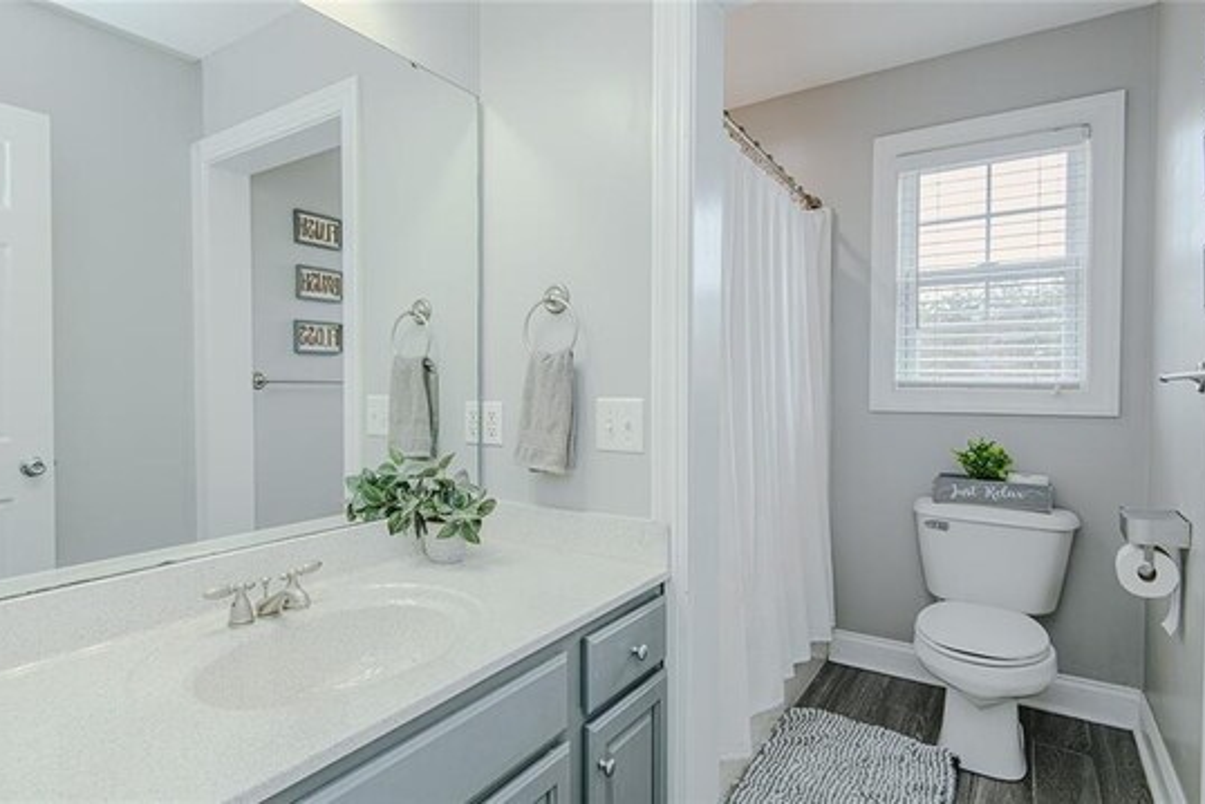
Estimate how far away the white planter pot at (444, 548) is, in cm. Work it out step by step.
Edges: (421, 548), (468, 552)
Physical size ≈ 10.4 cm
Apparent size = √((468 − 421)² + (552 − 548)²) = 47 px
Focal length ≈ 650 px
Depth = focal length × physical size ÷ apparent size = 650 × 10.4 ÷ 47 = 143.8 cm
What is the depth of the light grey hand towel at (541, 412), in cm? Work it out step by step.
Edges: (552, 351), (543, 473)
Physical size ≈ 28.4 cm
Apparent size = √((552 − 543)² + (473 − 351)²) = 122 px
Depth = focal length × physical size ÷ apparent size = 650 × 28.4 ÷ 122 = 151.3 cm
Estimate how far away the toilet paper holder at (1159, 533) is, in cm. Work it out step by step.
Edges: (1119, 526), (1191, 532)
Physical size ≈ 18.4 cm
Apparent size = √((1191 − 1119)² + (532 − 526)²) = 72 px
Depth = focal length × physical size ÷ apparent size = 650 × 18.4 ÷ 72 = 166.1 cm
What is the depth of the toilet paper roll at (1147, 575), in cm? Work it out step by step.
Edges: (1114, 571), (1180, 571)
Physical size ≈ 16.8 cm
Apparent size = 1180 − 1114 = 66 px
Depth = focal length × physical size ÷ apparent size = 650 × 16.8 ÷ 66 = 165.5 cm
